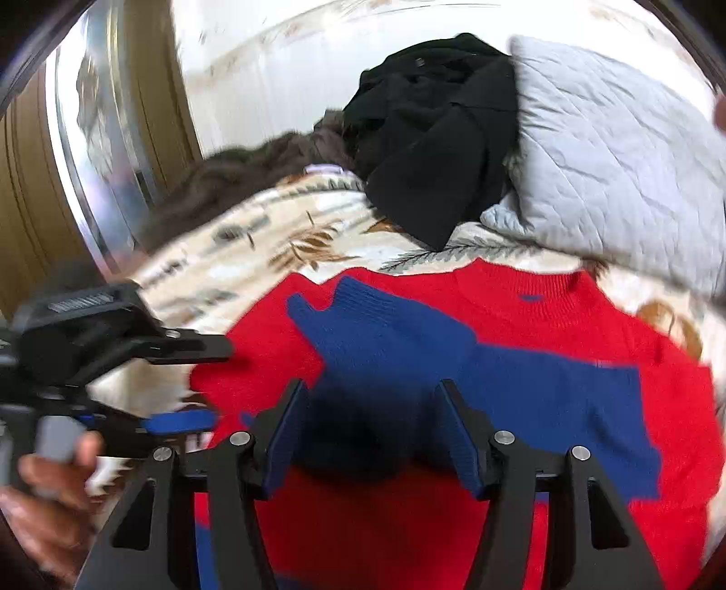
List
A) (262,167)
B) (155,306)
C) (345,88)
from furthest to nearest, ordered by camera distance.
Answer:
(345,88), (262,167), (155,306)

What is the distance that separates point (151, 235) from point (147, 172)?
475 mm

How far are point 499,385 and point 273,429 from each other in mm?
135

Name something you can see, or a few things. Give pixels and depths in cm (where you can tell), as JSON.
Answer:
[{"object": "pale blue quilted pillow", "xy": [613, 159]}, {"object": "black garment", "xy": [436, 136], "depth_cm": 29.6}, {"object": "brown fuzzy throw", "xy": [236, 177], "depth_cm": 53.3}]

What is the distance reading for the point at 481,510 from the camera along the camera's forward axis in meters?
0.112

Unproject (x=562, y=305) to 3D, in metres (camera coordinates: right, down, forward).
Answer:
(0.179, -0.004, 0.213)

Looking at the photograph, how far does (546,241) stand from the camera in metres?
0.296

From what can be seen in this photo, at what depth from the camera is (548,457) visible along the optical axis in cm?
6.4

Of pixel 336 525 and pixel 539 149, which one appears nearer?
pixel 336 525

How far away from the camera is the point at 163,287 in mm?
375

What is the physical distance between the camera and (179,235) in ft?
1.670

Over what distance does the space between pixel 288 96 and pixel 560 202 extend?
2.846ft

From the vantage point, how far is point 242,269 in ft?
1.188

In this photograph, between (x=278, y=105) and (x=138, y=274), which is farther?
(x=278, y=105)

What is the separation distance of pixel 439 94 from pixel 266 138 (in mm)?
732

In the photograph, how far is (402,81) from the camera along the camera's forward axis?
15.99 inches

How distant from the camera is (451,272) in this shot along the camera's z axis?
0.895 feet

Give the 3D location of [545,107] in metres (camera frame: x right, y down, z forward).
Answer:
(0.234, -0.267, 0.238)
